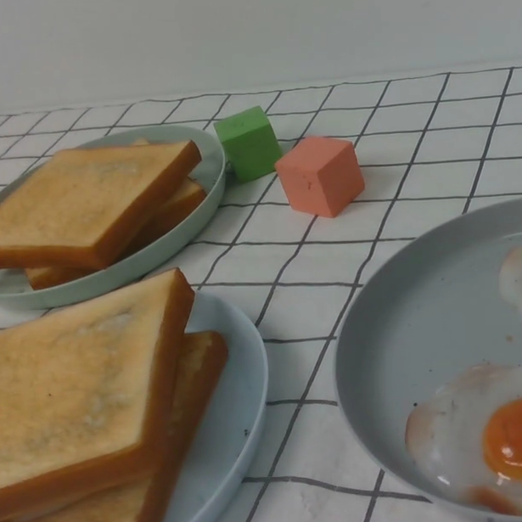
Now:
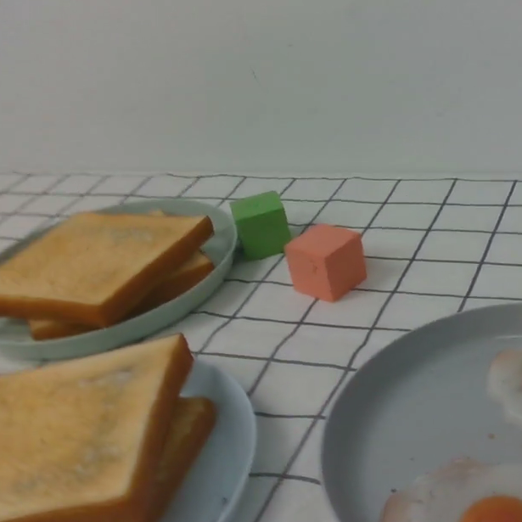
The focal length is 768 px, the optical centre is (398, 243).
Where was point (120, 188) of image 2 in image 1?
[103, 121]
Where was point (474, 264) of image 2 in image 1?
[475, 161]
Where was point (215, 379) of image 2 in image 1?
[220, 311]
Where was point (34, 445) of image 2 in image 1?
[42, 399]
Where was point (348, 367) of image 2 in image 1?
[355, 284]
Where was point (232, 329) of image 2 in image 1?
[232, 257]
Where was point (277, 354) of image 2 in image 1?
[281, 277]
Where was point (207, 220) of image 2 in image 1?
[192, 145]
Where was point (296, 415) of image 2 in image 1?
[308, 338]
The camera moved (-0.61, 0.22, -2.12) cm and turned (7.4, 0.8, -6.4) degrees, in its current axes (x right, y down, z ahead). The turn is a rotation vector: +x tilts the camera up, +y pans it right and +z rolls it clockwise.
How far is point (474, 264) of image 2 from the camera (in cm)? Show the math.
Same point in image 1: (475, 161)
Lens distortion: small
Without the rotation = (475, 161) rotated by (-7.4, -0.8, 6.4) degrees = (467, 269)
Shift in x = 467 - 474 = -7 px, too small to triangulate
Depth ≈ 50.5 cm
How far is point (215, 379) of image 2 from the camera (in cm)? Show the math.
Same point in image 1: (220, 311)
Lens distortion: small
Without the rotation = (220, 311) rotated by (-7.4, -0.8, 6.4) degrees = (193, 391)
Shift in x = 193 - 215 = -22 px
Pixels from centre = 193 - 398 = -205 px
Depth = (focal length · move right - pixels from centre · move ahead) / shift = (768 · (-0.61) - (-205) · (-2.12)) / (-22) = (-468.48 - 434.6) / (-22) = -903.08 / (-22) = 41.0 cm
